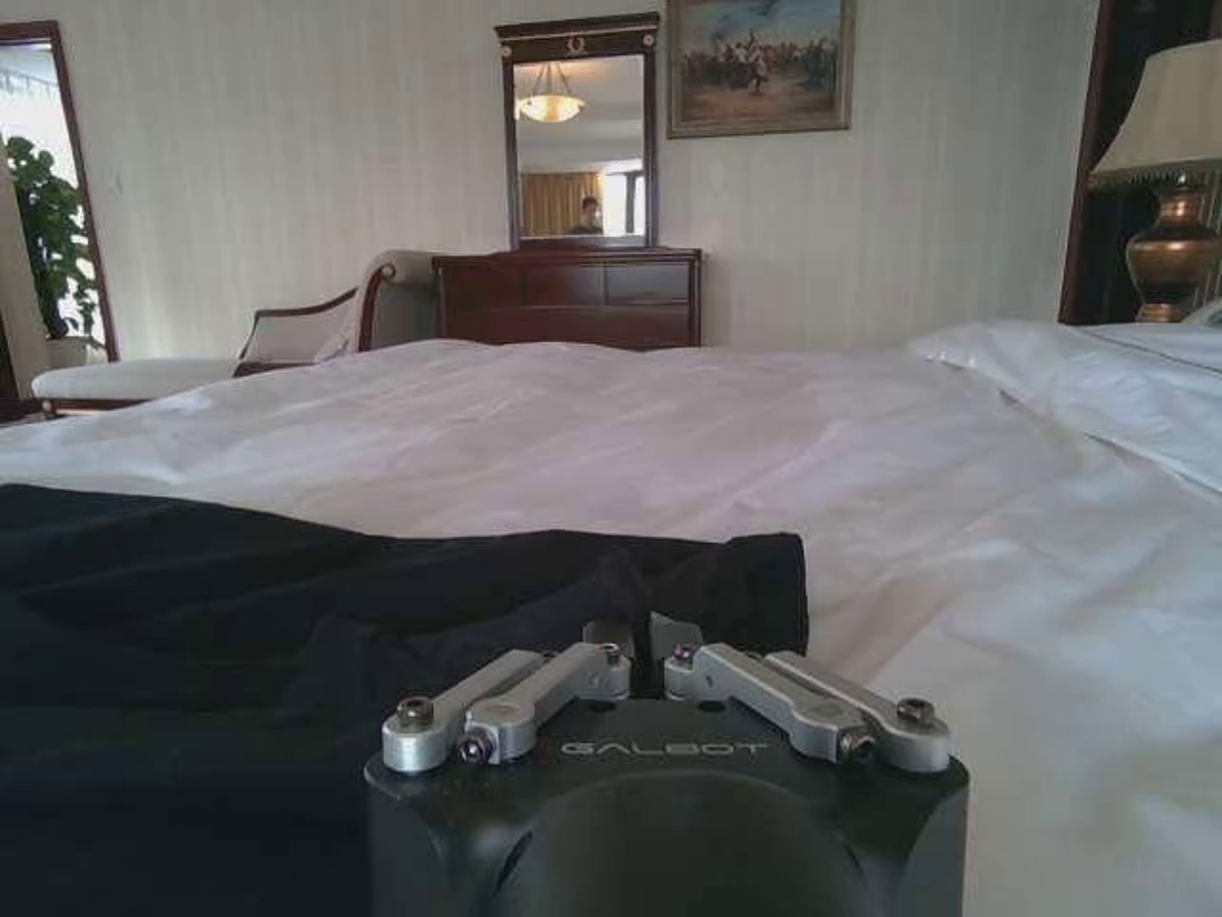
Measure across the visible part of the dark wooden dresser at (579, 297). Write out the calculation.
Actual span ≈ 113.8 cm
Edges: (439, 295), (699, 299)
Apparent span = √((699 - 439)² + (299 - 295)²) = 260 px
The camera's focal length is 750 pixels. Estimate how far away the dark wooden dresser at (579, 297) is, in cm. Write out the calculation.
Depth = focal length · actual span / apparent span = 750 · 113.8 / 260 = 328.3 cm
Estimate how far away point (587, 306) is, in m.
3.198
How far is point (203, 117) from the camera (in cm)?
377.9
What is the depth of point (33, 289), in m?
4.630
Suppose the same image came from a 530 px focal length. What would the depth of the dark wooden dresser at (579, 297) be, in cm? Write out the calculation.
Depth = focal length · actual span / apparent span = 530 · 113.8 / 260 = 232.0 cm
